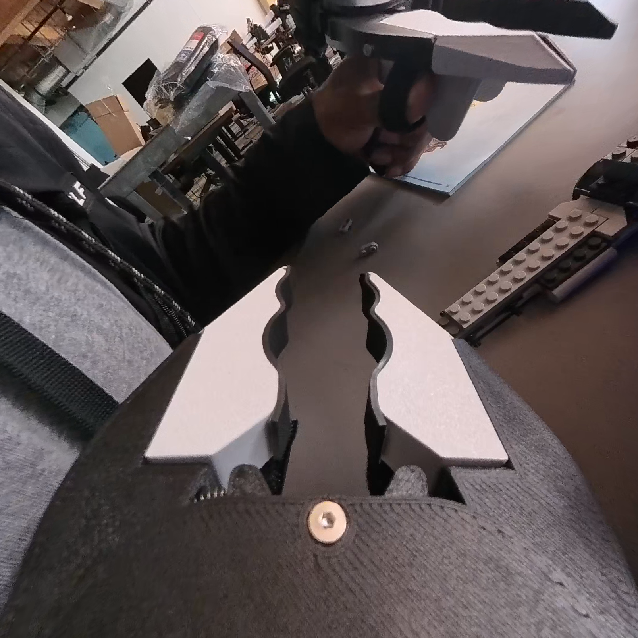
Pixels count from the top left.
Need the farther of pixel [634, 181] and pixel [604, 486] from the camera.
pixel [634, 181]
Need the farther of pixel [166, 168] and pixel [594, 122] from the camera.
pixel [166, 168]
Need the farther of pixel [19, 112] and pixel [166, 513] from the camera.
pixel [19, 112]
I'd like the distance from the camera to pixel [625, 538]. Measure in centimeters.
10.0
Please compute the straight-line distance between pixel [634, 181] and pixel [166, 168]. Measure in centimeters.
278.4
